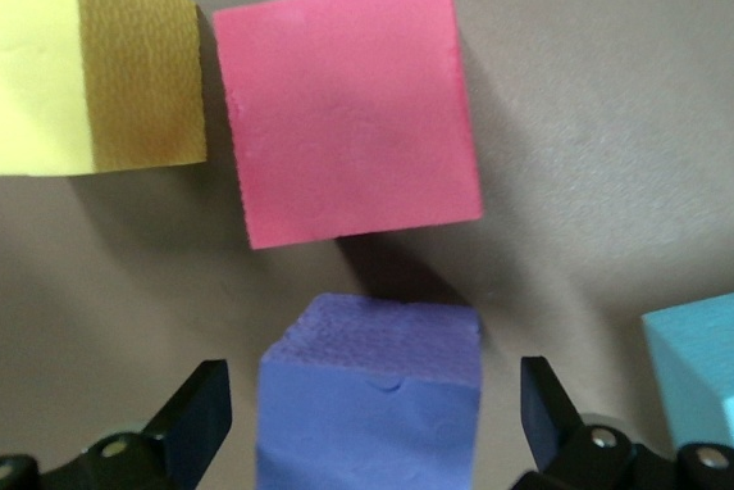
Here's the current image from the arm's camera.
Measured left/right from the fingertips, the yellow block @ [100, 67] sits 7 centimeters to the left.
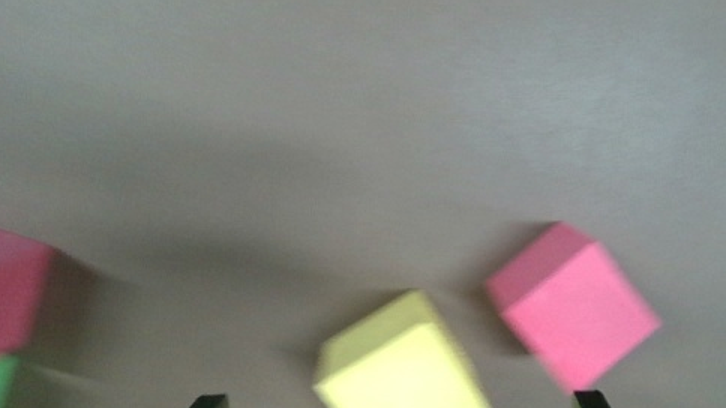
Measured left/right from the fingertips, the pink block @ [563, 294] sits 7 centimeters to the right.
